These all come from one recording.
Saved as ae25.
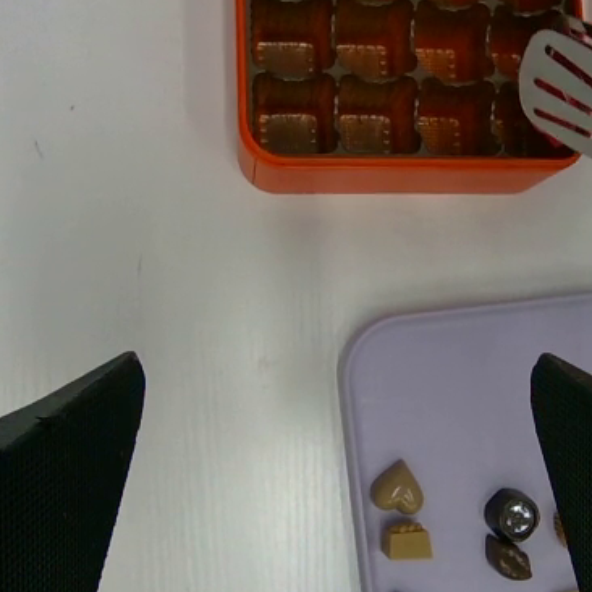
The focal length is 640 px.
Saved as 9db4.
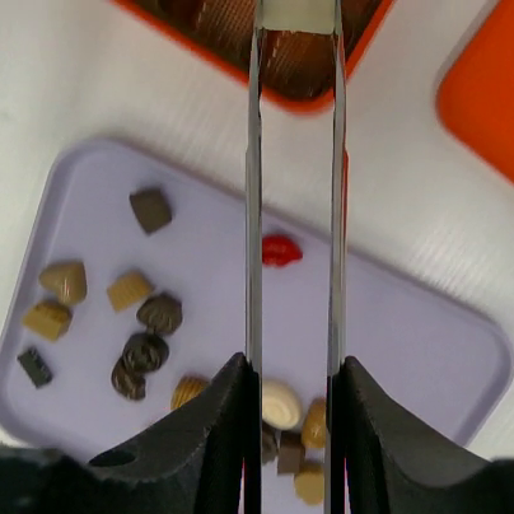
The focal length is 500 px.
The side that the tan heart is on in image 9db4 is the left.
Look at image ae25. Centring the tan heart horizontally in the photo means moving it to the left.
